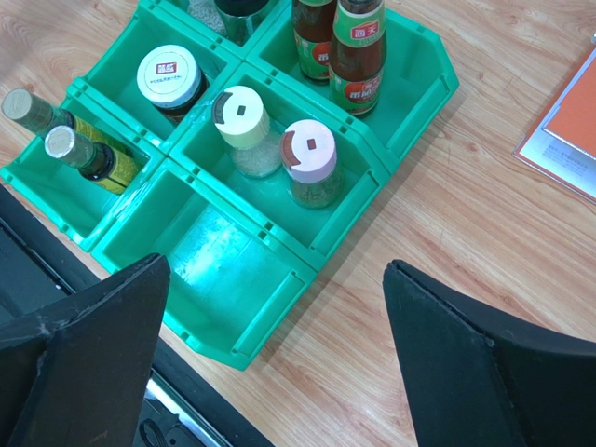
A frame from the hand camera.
Measured sideways from the fingers, the position of the white-capped jar at pixel column 172, row 79 is ten centimetres left.
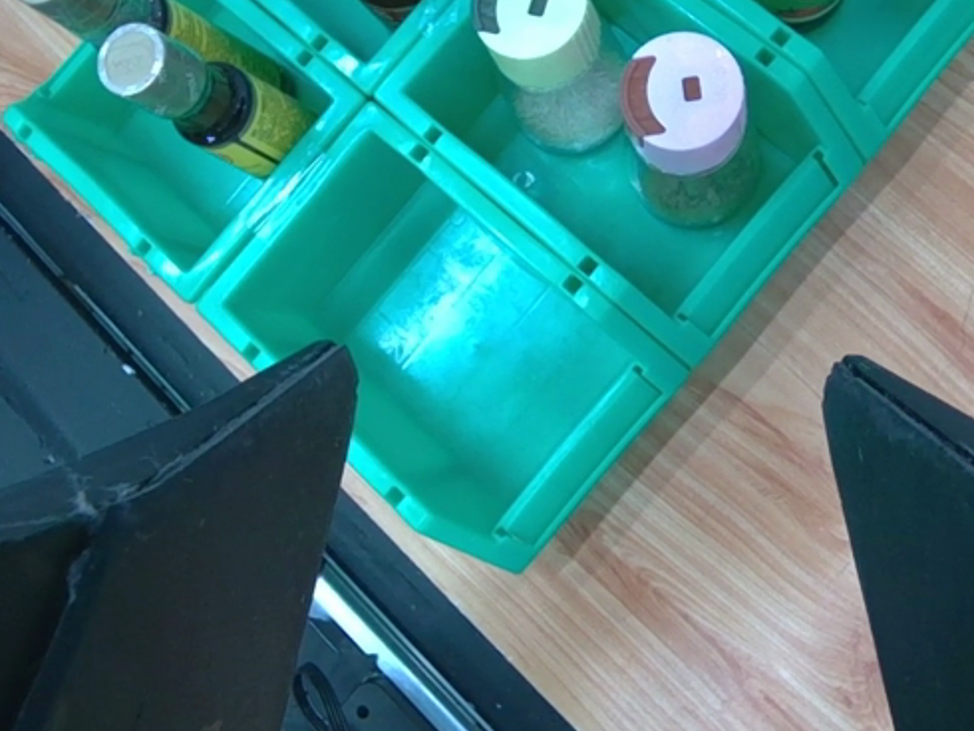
Measured sideways from the fingers, the position of the white-capped jar at pixel column 537, row 26 is two centimetres left.
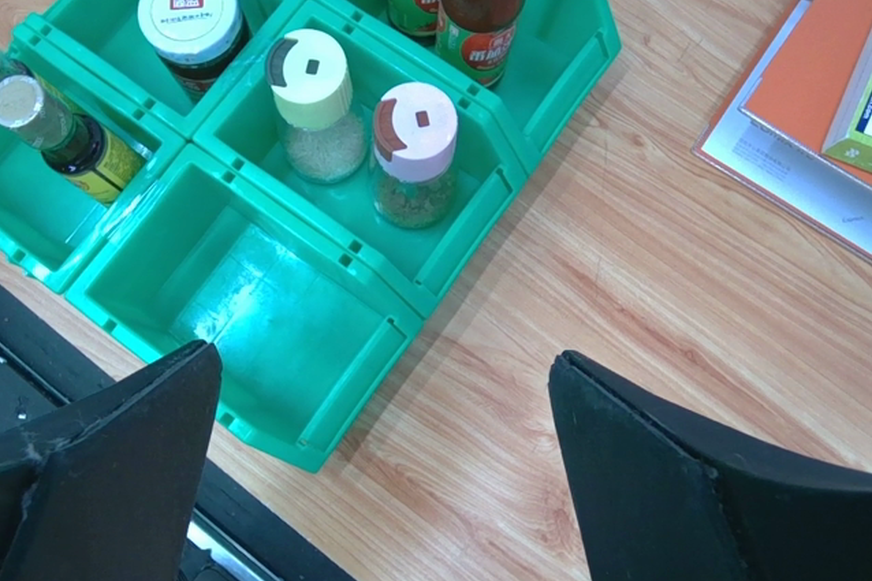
Measured sideways from the fingers, the position of the white-capped jar at pixel column 193, row 23 is twelve centimetres left.
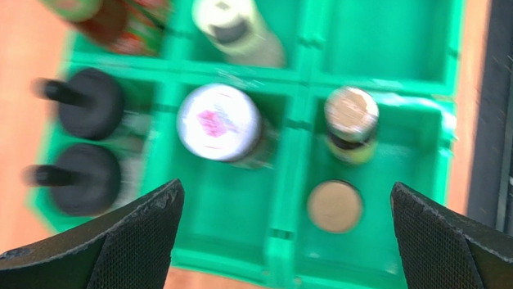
Measured sideways from the fingers, the position of the white-capped jar at pixel column 226, row 131 is five centimetres left.
